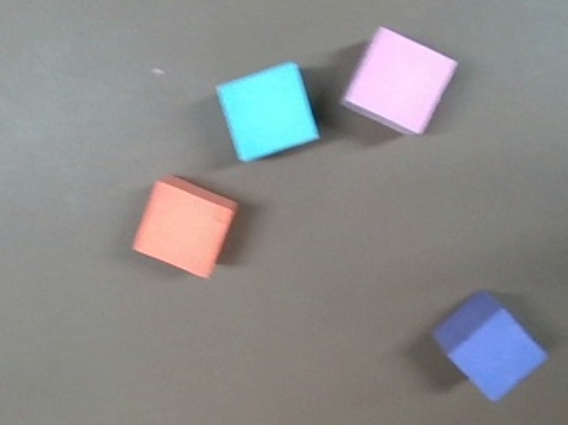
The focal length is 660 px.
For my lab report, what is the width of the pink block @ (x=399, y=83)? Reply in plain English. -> Approximately 6.5 centimetres.
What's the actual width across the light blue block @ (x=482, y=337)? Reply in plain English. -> 7.8 centimetres
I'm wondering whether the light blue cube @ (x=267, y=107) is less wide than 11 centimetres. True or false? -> true
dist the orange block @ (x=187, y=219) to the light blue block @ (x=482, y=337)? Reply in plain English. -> Around 25.7 centimetres, point to point.
